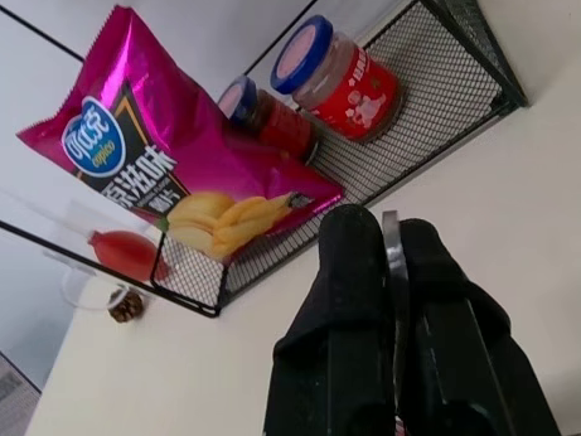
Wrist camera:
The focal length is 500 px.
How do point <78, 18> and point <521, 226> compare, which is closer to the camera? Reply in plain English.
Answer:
Comparing point <78, 18> with point <521, 226>, the nearer to the camera is point <521, 226>.
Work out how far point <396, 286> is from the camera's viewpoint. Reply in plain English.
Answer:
Point <396, 286> lies at roughly 7.4cm from the camera.
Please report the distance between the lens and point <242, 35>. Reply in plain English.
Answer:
Point <242, 35> appears at a camera distance of 50.3cm.
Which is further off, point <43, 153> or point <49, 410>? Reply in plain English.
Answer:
Given point <43, 153> and point <49, 410>, the farther one from the lens is point <49, 410>.
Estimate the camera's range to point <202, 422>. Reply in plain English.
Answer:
Measured from the camera, point <202, 422> is 37.3cm away.
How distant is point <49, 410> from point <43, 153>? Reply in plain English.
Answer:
The distance from point <43, 153> to point <49, 410> is 48.0cm.
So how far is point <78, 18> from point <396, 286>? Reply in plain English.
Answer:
The distance from point <78, 18> to point <396, 286> is 53.9cm.
